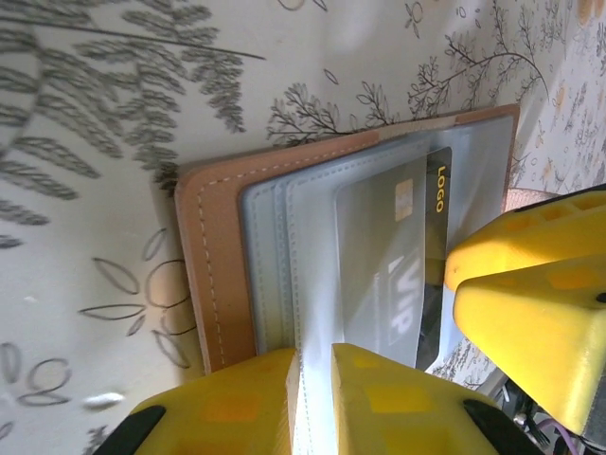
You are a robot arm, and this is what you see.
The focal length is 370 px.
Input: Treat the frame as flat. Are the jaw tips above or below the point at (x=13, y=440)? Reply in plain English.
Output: The jaw tips appear above the point at (x=13, y=440) in the frame.
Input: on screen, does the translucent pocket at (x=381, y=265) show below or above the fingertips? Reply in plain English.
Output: The translucent pocket at (x=381, y=265) appears above the fingertips in the photo.
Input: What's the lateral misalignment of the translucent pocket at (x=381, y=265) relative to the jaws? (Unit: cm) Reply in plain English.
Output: Lining my fingers up with the translucent pocket at (x=381, y=265) takes a sideways move of 2.1 centimeters to the right.
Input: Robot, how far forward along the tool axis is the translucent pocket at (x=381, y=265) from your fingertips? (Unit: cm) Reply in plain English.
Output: Moving straight along its axis, the tool tip reaches the level of the translucent pocket at (x=381, y=265) after 2.7 centimeters.
